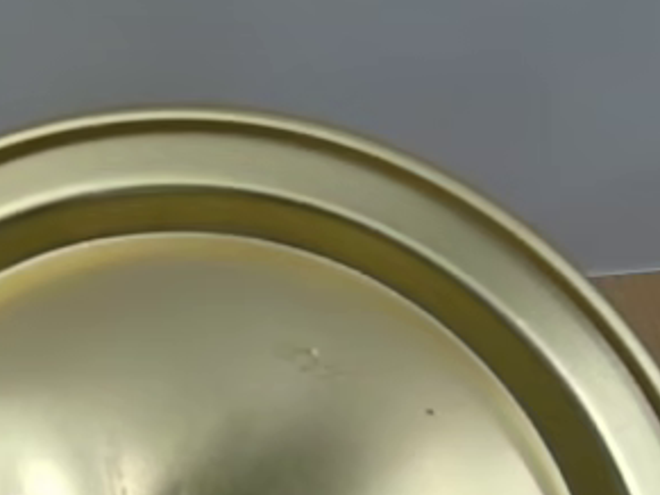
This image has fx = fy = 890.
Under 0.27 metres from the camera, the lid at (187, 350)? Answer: Yes
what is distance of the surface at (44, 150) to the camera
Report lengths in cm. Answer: 15.2 centimetres
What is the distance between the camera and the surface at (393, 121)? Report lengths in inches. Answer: 8.9 inches
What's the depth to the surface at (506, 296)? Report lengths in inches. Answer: 6.0 inches
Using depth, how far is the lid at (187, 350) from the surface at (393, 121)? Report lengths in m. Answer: 0.098 metres
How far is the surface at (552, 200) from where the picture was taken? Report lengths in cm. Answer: 27.4 centimetres
